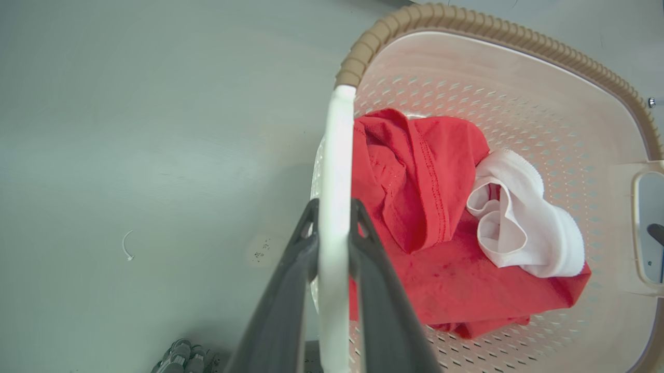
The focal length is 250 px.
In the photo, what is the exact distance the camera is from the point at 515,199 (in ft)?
0.698

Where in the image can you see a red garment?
(414, 207)

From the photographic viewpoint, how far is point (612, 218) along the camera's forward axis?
218 millimetres

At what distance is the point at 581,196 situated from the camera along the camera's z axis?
235 millimetres

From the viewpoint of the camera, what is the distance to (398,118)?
0.199 metres

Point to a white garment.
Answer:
(519, 222)

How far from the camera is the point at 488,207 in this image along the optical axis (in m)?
0.232

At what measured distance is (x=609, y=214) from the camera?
22.2 cm
